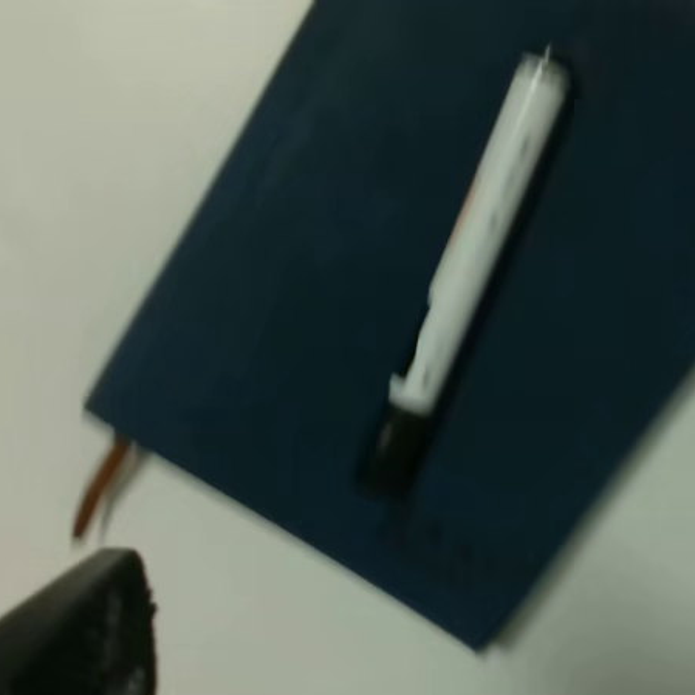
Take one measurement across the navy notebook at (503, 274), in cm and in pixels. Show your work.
True size ≈ 15.0 cm
Edges: (251, 120), (679, 381)
Apparent size = √((679 - 251)² + (381 - 120)²) = 501 px
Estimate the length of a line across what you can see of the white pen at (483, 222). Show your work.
True size ≈ 12.7 cm
Edges: (390, 457), (550, 57)
Apparent size = √((550 - 390)² + (457 - 57)²) = 431 px
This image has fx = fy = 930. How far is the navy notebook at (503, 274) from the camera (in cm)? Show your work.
Distance = focal length · true size / apparent size = 930 · 15.0 / 501 = 27.8 cm
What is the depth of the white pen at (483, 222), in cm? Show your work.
Distance = focal length · true size / apparent size = 930 · 12.7 / 431 = 27.4 cm
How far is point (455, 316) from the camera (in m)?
0.277
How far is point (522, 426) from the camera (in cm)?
28.7
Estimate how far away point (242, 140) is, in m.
0.281
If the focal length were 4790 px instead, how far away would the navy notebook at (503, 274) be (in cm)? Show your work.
Distance = focal length · true size / apparent size = 4790 · 15.0 / 501 = 143.4 cm
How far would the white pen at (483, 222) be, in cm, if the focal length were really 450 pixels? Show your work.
Distance = focal length · true size / apparent size = 450 · 12.7 / 431 = 13.3 cm
